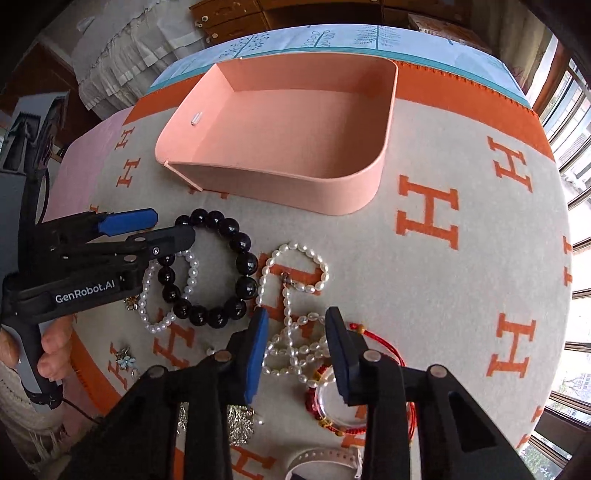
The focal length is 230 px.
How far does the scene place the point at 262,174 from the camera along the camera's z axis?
0.385 ft

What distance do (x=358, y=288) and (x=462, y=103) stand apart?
21.0 cm

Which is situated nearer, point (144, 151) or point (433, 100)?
point (433, 100)

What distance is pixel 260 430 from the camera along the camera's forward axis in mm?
131

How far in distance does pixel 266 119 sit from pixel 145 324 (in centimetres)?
22.5

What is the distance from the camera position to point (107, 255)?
9.0cm

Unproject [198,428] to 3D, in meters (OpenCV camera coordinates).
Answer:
(-0.026, 0.046, 0.042)

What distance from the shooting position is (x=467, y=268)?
118 millimetres

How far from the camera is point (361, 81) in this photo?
144 millimetres

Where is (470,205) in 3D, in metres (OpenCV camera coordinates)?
(0.126, -0.035, 0.124)

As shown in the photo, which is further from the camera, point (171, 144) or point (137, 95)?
point (137, 95)

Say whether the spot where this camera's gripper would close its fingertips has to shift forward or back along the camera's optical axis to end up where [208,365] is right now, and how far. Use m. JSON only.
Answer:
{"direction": "back", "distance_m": 0.059}

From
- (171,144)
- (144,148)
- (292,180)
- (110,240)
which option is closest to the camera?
(292,180)

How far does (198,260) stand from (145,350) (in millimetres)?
113

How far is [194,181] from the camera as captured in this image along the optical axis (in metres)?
0.167

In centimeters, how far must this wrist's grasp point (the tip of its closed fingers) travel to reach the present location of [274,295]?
2.7

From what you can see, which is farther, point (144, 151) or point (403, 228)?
point (144, 151)

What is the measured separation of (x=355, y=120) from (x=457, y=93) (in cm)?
12.9

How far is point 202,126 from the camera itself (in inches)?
7.30

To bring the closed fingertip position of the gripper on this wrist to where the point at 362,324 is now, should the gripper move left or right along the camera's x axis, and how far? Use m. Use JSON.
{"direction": "right", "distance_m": 0.040}

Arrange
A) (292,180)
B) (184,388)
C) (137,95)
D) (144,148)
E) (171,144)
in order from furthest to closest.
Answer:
1. (137,95)
2. (144,148)
3. (171,144)
4. (292,180)
5. (184,388)

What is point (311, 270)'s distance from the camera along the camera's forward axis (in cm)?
14.6

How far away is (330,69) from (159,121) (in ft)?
0.841

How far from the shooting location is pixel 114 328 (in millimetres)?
191

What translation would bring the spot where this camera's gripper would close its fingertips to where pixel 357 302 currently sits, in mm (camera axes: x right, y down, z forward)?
(37, -7, 6)

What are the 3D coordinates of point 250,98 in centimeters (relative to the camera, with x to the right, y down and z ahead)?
(-4.8, -16.5, 19.4)

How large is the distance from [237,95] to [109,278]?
222 millimetres
